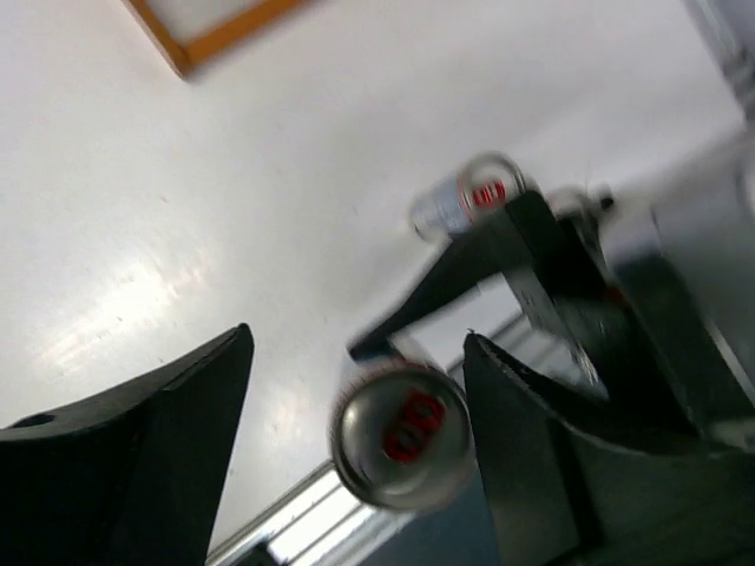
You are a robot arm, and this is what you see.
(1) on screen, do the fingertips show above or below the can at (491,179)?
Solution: In the frame, the fingertips are below the can at (491,179).
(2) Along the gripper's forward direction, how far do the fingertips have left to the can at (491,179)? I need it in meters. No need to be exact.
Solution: In the gripper's forward direction, the gap from the tips to the can at (491,179) measures 0.19 meters.
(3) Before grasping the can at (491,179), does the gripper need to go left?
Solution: no
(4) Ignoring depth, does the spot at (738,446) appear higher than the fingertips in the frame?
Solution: No.
